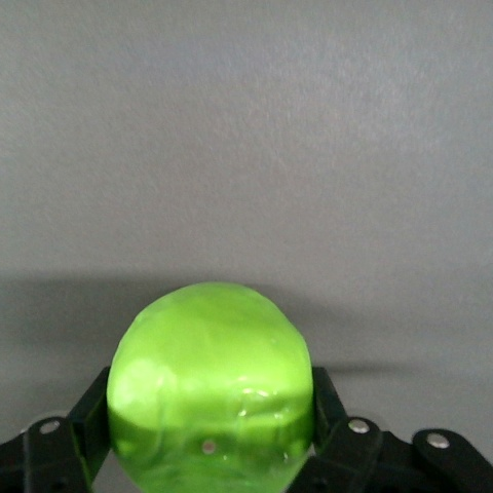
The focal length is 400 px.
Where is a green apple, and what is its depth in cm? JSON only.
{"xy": [211, 384], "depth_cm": 11.4}
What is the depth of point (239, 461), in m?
0.116
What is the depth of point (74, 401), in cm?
18.6
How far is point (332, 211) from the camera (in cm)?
17.9
